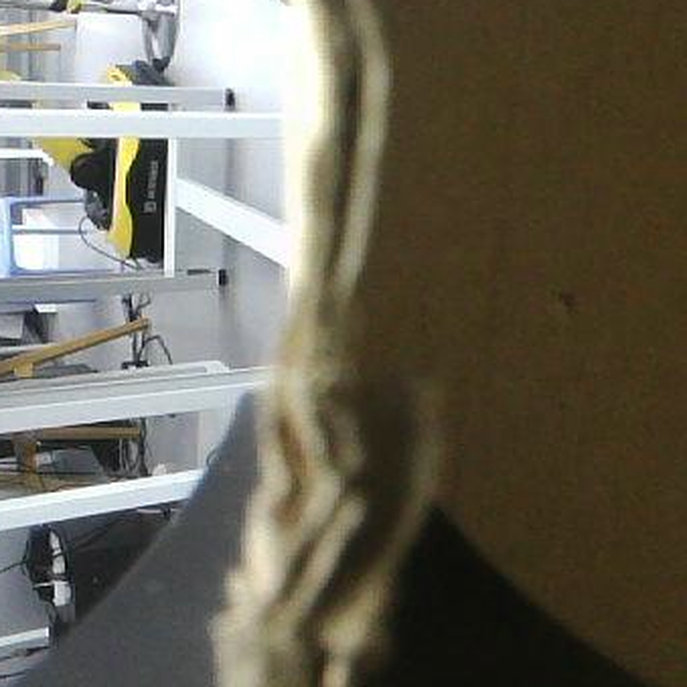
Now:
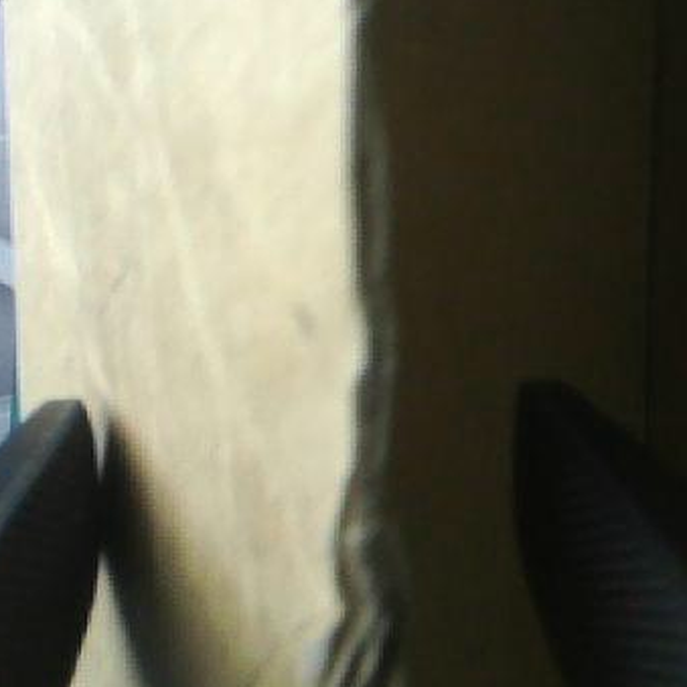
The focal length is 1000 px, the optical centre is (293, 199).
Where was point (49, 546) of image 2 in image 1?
on the gripper
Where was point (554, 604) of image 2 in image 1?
on the gripper
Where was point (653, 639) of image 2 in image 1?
on the gripper
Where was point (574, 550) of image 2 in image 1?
on the gripper
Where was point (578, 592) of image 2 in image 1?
on the gripper
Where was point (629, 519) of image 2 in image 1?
on the gripper
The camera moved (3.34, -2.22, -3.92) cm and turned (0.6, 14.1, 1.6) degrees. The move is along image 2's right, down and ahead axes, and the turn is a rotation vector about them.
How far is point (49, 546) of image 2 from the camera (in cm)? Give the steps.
Match in image 1: it moves with the camera, so can't triangulate
Estimated depth ~ 9.1 cm
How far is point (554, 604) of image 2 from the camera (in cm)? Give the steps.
Match in image 1: it moves with the camera, so can't triangulate
Estimated depth ~ 9.8 cm
